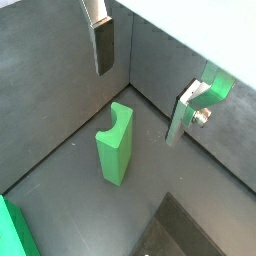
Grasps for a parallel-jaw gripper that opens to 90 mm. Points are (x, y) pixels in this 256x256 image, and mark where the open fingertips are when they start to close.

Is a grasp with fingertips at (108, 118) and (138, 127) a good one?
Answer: Yes

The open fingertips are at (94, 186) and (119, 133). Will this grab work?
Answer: No

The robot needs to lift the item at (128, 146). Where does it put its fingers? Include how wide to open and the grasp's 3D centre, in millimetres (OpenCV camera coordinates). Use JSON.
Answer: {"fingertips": [[90, 149], [139, 137]], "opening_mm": 80, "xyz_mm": [-15, 17, 250]}

